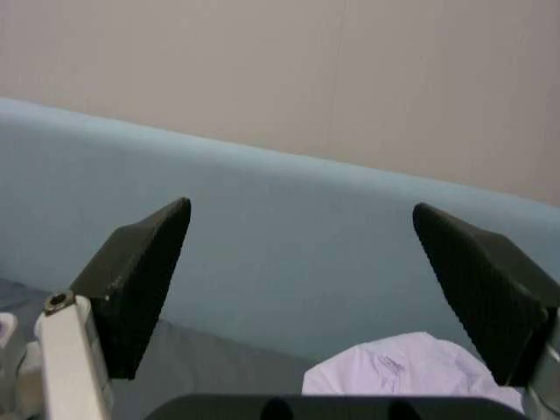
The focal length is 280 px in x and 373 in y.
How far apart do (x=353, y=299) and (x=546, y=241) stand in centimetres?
45.3

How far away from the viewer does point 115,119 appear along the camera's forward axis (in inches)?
34.30

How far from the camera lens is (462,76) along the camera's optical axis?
29.32 inches

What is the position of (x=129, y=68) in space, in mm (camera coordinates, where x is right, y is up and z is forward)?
(-440, 319, 840)

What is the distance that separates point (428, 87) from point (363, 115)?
0.575 feet

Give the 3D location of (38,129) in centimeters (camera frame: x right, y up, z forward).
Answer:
(-64.2, 16.6, 75.6)

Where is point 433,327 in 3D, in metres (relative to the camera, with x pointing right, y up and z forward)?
(0.384, -0.215, 0.698)

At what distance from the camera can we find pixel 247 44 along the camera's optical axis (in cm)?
79.4

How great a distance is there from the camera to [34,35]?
85.4 centimetres

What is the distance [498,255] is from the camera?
0.088m

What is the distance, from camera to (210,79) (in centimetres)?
82.2

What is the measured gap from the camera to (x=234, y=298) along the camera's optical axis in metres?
0.746

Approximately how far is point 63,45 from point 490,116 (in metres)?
1.231

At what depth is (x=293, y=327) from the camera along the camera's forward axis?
737 millimetres

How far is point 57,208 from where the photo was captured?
0.774m

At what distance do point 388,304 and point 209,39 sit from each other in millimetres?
721

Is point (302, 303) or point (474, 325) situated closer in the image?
point (474, 325)

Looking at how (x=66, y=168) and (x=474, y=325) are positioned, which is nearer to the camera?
(x=474, y=325)

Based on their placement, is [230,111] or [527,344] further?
[230,111]

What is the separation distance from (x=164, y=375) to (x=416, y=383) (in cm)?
46.5

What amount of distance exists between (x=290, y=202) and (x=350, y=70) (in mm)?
327
